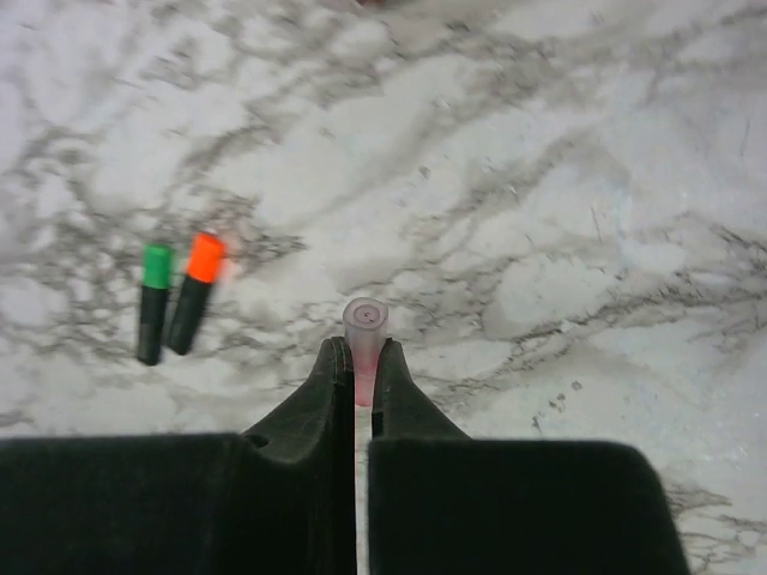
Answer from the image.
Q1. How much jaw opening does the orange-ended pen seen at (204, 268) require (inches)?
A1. Roughly 0.9 inches

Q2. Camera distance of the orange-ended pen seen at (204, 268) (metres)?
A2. Roughly 0.372 metres

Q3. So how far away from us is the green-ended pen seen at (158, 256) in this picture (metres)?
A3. Roughly 0.390 metres

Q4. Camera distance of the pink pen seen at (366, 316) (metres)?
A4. Roughly 0.133 metres

